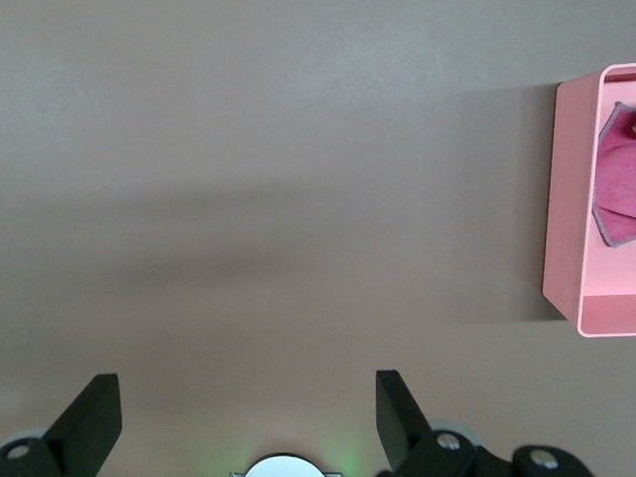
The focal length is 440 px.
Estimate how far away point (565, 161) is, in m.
0.553
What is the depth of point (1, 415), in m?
0.726
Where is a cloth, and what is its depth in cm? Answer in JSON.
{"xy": [615, 189], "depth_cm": 57.2}
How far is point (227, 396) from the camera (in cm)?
69.3
